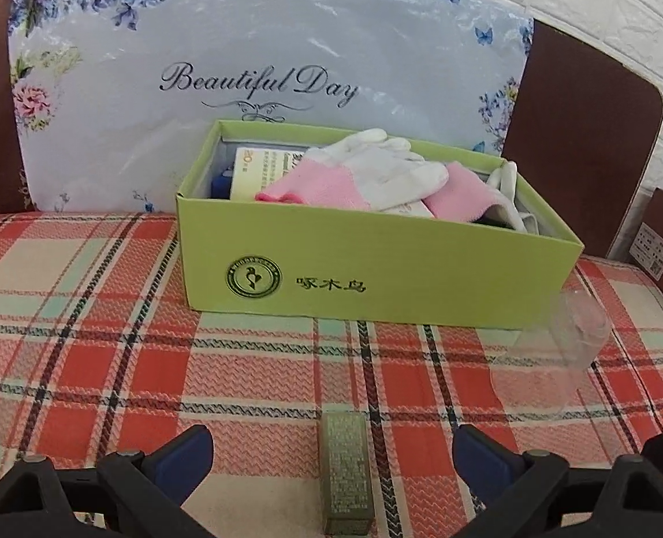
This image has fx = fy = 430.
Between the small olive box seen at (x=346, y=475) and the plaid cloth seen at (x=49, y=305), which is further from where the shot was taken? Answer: Between the plaid cloth seen at (x=49, y=305) and the small olive box seen at (x=346, y=475), the object deeper in the scene is the plaid cloth.
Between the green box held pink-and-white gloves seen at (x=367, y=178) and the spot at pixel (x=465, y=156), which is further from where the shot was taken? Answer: Between the spot at pixel (x=465, y=156) and the green box held pink-and-white gloves seen at (x=367, y=178), the object deeper in the scene is the spot at pixel (x=465, y=156).
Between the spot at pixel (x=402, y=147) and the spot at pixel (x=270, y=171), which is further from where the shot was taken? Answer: Between the spot at pixel (x=270, y=171) and the spot at pixel (x=402, y=147), the object deeper in the scene is the spot at pixel (x=402, y=147).
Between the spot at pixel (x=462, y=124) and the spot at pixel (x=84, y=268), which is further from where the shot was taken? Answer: Between the spot at pixel (x=84, y=268) and the spot at pixel (x=462, y=124), the object deeper in the scene is the spot at pixel (x=462, y=124).
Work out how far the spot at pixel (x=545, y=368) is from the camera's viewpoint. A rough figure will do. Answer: The camera depth at the spot at pixel (x=545, y=368) is 0.26 m.
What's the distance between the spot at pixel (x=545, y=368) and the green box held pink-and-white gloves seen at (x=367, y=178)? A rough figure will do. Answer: The distance separating the spot at pixel (x=545, y=368) and the green box held pink-and-white gloves seen at (x=367, y=178) is roughly 0.18 m.
